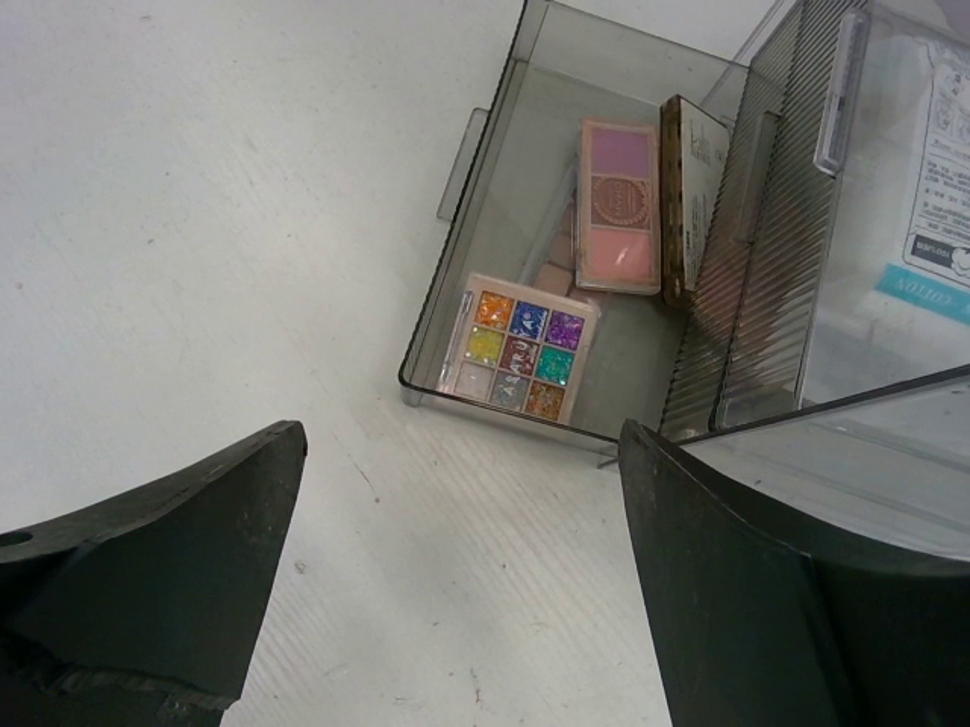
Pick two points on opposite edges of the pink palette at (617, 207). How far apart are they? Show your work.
Real size ≈ 4.5 cm
Edge pixels: (579, 207), (658, 207)
Size in the image = 658 - 579 = 79 px
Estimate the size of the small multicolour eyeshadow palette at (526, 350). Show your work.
Real size ≈ 7.0 cm
Edge pixels: (453, 330), (583, 367)
Size in the image = sqrt((583 - 453)^2 + (367 - 330)^2) = 135 px
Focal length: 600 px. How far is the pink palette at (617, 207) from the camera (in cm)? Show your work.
Depth = focal length * real size / size in the image = 600 * 4.5 / 79 = 34.2 cm
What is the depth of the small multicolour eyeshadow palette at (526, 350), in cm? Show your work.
Depth = focal length * real size / size in the image = 600 * 7.0 / 135 = 31.1 cm
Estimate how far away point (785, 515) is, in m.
0.088
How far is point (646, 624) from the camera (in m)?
0.303
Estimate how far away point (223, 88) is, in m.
0.342
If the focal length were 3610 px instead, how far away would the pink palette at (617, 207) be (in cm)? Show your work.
Depth = focal length * real size / size in the image = 3610 * 4.5 / 79 = 205.6 cm
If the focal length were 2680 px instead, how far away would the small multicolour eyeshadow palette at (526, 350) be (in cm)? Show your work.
Depth = focal length * real size / size in the image = 2680 * 7.0 / 135 = 139.0 cm
